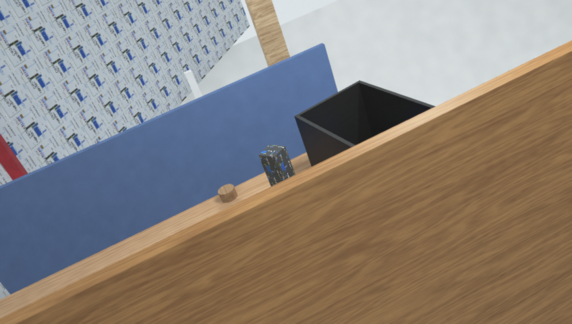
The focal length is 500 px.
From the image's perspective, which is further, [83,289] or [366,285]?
[366,285]

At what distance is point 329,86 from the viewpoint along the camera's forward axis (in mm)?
1656

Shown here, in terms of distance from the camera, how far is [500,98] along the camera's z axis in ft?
1.822

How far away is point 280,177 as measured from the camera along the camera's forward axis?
3.642ft

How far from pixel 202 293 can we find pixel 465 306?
1.216 feet

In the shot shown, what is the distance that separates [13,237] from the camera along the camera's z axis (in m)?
1.495

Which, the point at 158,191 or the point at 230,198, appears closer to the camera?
the point at 230,198

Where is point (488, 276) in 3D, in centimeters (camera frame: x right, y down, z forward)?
(27.1, 15.3, 67.3)

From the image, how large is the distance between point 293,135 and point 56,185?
29.35 inches

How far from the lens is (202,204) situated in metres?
1.346

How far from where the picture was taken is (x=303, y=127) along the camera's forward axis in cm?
120.5

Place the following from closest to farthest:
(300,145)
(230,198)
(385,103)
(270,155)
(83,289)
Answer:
(83,289)
(270,155)
(385,103)
(230,198)
(300,145)

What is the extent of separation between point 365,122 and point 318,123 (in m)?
0.146

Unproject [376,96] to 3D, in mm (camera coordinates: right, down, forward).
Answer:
(221, -158, 1227)

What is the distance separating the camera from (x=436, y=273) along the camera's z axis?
63.4 cm

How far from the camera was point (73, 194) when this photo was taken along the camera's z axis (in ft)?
4.935

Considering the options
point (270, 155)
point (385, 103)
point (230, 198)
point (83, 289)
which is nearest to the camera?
point (83, 289)

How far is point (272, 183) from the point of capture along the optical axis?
1138 millimetres

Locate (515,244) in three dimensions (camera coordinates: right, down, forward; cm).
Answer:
(30.2, 10.8, 66.5)

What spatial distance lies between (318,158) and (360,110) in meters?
0.185

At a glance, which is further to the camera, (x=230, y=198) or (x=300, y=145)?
(x=300, y=145)

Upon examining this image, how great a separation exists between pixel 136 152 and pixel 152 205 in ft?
0.621

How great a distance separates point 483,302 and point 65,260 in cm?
131.7
